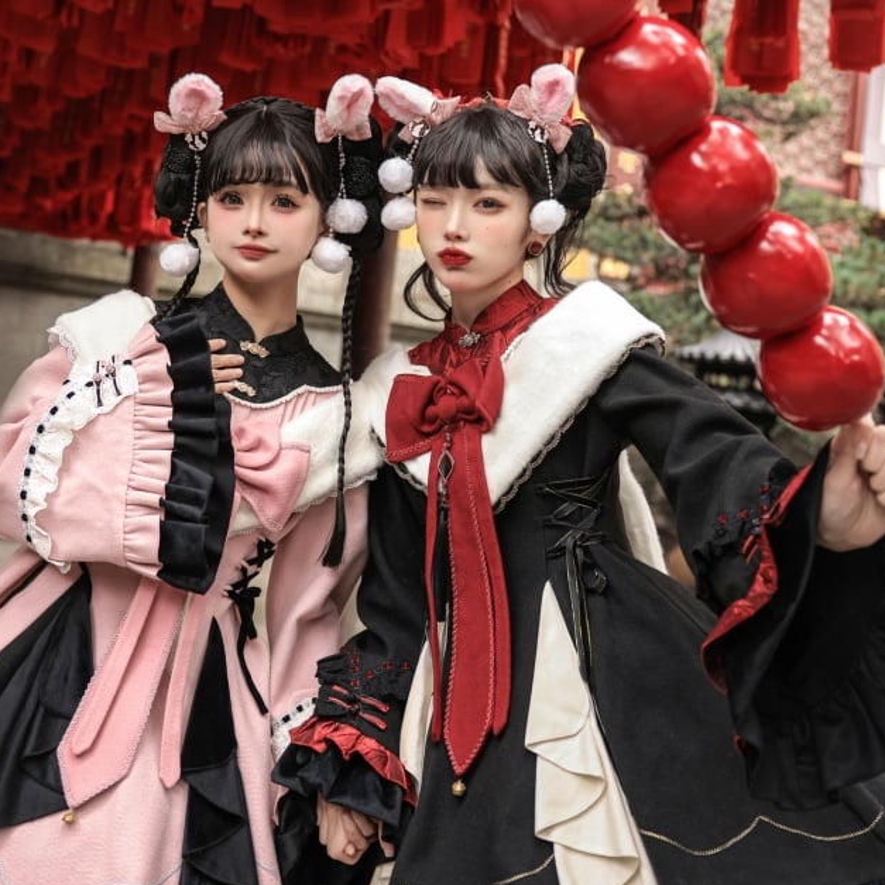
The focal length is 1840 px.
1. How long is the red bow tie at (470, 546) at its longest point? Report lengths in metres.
Around 0.43 m long.
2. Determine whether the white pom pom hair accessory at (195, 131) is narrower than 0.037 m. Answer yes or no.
No
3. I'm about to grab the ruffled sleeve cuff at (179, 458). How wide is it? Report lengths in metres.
Around 0.10 m across.
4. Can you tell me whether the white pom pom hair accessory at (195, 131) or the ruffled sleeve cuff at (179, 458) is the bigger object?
In real life, the ruffled sleeve cuff.
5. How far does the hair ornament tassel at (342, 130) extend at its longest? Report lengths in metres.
Probably 0.24 m.
